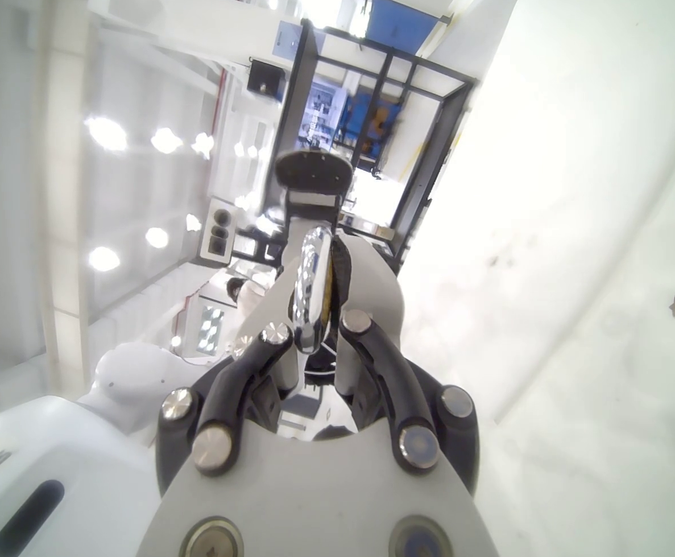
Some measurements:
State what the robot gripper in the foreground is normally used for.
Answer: Grasping and holding objects
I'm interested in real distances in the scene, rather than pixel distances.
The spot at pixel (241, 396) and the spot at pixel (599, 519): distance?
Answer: It's about 0.201 meters.
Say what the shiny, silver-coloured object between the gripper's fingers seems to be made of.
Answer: Polished metal
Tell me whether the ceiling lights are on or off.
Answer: On
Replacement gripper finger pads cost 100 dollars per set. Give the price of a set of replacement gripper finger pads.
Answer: 100 dollars
